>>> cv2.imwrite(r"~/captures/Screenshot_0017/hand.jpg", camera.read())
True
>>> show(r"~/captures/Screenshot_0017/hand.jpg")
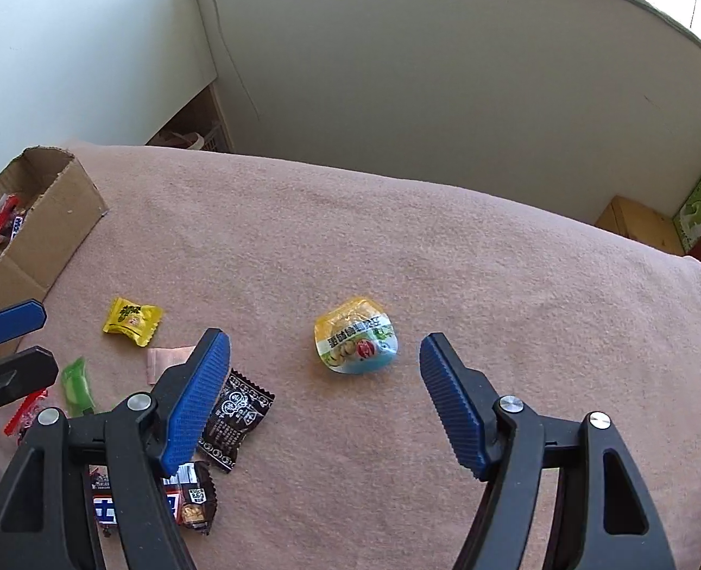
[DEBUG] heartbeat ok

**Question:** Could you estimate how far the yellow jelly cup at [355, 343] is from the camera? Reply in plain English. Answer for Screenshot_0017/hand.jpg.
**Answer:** In camera coordinates, the yellow jelly cup at [355, 343] has a depth of 163 mm.

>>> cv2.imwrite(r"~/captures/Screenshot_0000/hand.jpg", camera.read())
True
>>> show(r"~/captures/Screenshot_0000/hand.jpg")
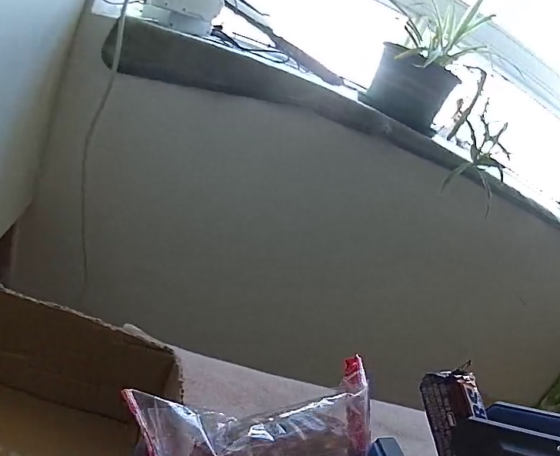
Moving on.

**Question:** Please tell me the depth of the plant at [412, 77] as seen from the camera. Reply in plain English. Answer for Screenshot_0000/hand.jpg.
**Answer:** The z-distance from the camera to the plant at [412, 77] is 706 mm.

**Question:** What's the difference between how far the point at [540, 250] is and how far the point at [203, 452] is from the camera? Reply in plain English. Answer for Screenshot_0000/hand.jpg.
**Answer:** The point at [540, 250] is farther from the camera than the point at [203, 452] by 716 mm.

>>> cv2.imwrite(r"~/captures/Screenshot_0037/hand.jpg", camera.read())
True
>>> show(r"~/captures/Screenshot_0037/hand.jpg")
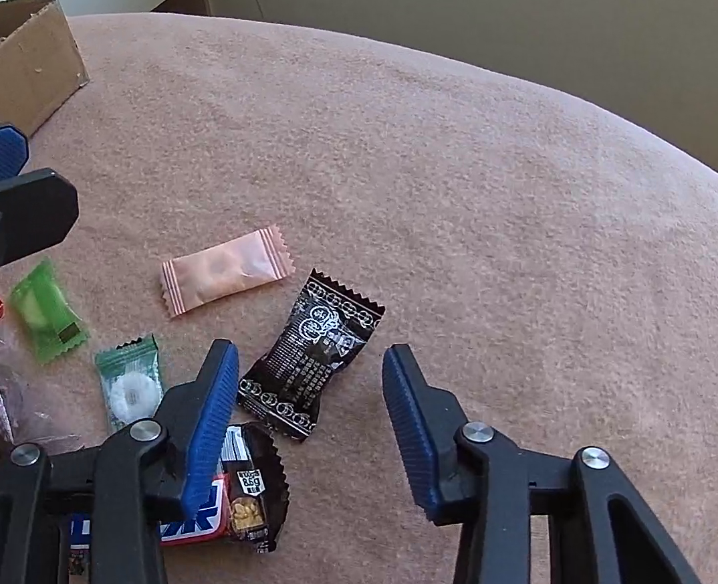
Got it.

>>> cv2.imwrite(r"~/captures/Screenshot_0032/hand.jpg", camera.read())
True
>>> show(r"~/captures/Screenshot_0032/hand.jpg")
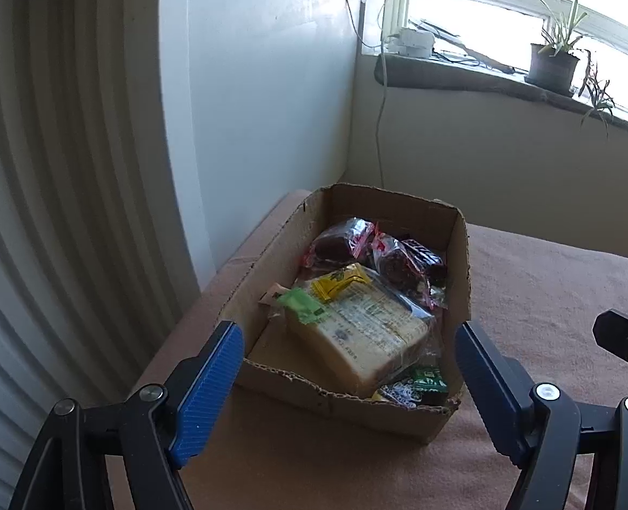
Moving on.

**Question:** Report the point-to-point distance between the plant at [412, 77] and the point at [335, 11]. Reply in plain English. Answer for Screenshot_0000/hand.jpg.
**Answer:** In the real scene, the plant at [412, 77] and the point at [335, 11] are separated by 711 mm, point to point.

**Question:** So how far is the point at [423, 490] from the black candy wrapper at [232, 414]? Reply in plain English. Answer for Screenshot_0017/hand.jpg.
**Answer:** The real-world distance between the point at [423, 490] and the black candy wrapper at [232, 414] is approximately 102 mm.

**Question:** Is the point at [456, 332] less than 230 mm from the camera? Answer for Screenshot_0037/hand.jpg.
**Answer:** Yes

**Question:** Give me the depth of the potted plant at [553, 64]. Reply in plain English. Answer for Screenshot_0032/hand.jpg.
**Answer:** The depth of the potted plant at [553, 64] is 554 mm.

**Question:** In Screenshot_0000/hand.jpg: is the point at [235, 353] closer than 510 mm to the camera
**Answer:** No

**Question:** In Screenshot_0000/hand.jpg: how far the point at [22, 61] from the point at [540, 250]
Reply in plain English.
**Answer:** The point at [22, 61] and the point at [540, 250] are 886 mm apart.

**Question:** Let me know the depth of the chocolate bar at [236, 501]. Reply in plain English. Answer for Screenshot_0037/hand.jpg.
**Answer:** The picture puts the chocolate bar at [236, 501] at a depth of 101 mm.

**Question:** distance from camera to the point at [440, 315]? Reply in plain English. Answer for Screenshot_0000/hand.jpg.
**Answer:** Along the camera's viewing axis, the point at [440, 315] is 834 mm out.

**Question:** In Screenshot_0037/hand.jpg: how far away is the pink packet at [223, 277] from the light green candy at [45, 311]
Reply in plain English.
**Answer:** Between the light green candy at [45, 311] and the pink packet at [223, 277], the distance is 75 mm.

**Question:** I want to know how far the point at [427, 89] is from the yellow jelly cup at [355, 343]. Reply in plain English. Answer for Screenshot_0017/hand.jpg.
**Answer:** The distance from the point at [427, 89] to the yellow jelly cup at [355, 343] is 540 mm.

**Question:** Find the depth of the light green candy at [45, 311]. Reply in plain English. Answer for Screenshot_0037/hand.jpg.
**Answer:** The light green candy at [45, 311] sits 126 mm from the camera.

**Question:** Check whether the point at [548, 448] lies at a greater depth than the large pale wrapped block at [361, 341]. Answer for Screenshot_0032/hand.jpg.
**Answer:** No

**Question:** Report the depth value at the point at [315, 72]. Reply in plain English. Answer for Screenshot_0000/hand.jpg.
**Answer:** The distance between the lens and the point at [315, 72] is 1022 mm.

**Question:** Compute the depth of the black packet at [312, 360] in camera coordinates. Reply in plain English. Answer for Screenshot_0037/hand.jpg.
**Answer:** Along the camera's viewing axis, the black packet at [312, 360] is 128 mm out.

